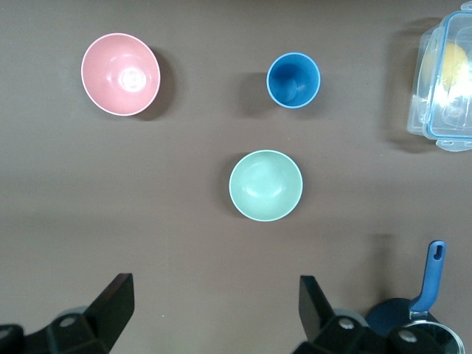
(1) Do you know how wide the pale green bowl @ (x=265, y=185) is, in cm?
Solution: roughly 13.9 centimeters
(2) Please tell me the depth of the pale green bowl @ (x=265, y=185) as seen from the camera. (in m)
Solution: roughly 0.574 meters
